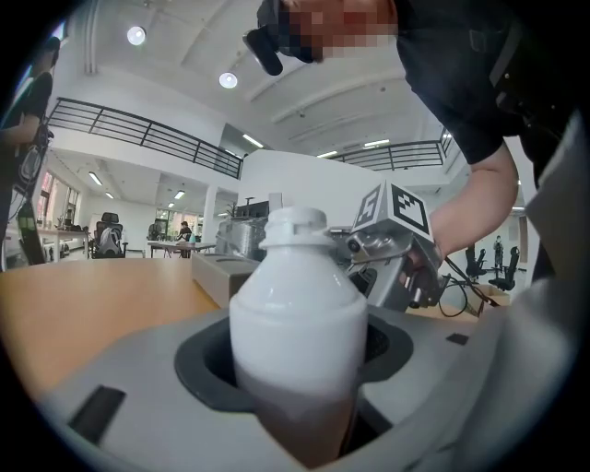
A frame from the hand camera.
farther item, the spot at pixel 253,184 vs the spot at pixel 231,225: the spot at pixel 253,184
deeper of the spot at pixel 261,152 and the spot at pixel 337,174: the spot at pixel 261,152
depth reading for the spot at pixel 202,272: 0.35 m
